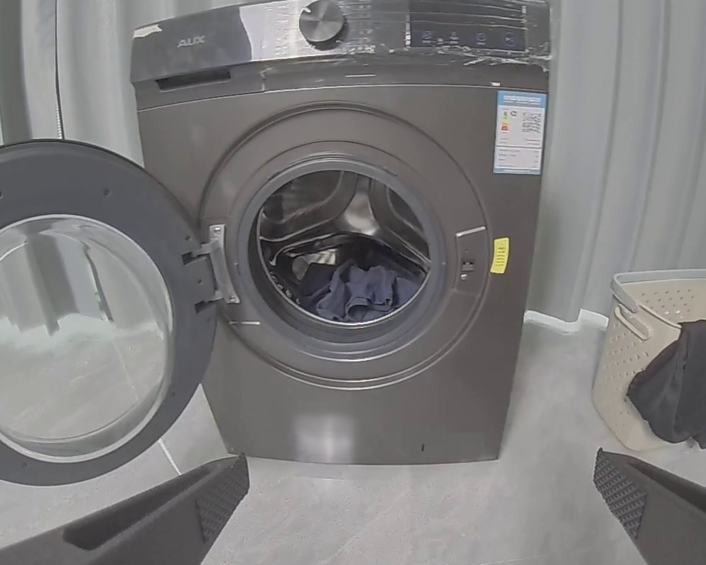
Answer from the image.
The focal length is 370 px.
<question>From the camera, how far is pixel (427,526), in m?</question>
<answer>0.602m.</answer>
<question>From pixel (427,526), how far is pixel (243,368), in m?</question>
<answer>0.447m.</answer>
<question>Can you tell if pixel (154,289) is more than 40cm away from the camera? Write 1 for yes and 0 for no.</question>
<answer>1</answer>
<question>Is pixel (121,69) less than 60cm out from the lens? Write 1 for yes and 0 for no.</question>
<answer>0</answer>
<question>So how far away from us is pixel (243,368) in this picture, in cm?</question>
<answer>65.9cm.</answer>
